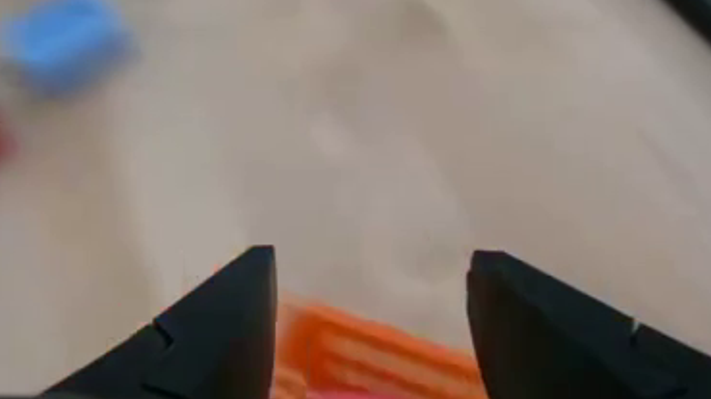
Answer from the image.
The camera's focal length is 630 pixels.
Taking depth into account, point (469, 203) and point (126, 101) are 7.2 inches apart.
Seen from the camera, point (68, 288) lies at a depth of 10.7 inches.
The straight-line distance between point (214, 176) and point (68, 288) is 3.2 inches.
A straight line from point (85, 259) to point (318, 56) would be 6.1 inches long.
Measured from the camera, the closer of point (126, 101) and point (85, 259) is point (85, 259).
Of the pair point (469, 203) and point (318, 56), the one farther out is point (318, 56).
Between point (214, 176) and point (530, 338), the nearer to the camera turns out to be point (530, 338).
